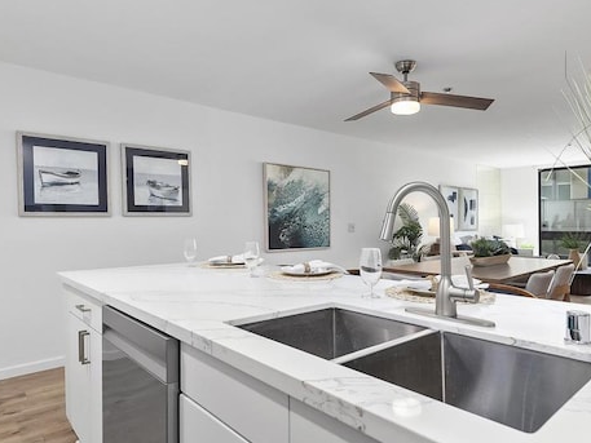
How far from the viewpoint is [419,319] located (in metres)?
1.05

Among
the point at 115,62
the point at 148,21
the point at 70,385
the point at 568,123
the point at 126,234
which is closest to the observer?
the point at 70,385

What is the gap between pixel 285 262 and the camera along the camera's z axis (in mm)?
4892

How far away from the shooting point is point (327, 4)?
226 cm

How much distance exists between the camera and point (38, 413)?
97.5 inches

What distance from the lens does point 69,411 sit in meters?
2.11

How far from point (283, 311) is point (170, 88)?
3.04m

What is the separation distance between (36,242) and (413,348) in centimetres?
322

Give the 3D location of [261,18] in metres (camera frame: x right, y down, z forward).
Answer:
(-0.20, -1.21, 2.43)

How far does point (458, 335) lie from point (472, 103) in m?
2.31

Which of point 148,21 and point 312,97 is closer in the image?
point 148,21

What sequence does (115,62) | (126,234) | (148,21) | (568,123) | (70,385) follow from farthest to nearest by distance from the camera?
(568,123) > (126,234) > (115,62) > (148,21) > (70,385)

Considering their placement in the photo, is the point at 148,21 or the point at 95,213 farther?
the point at 95,213

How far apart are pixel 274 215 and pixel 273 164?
1.93 ft

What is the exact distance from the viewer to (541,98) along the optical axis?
381 centimetres

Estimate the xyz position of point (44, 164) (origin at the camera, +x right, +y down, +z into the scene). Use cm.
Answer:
(-195, -44, 325)

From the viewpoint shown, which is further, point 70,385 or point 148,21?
point 148,21

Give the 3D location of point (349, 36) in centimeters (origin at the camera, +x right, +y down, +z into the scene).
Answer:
(36, -120, 262)

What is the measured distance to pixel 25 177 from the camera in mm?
3171

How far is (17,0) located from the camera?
227 cm

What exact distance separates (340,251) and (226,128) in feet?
7.44

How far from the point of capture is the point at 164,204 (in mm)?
3874

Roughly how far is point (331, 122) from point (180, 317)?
405 centimetres
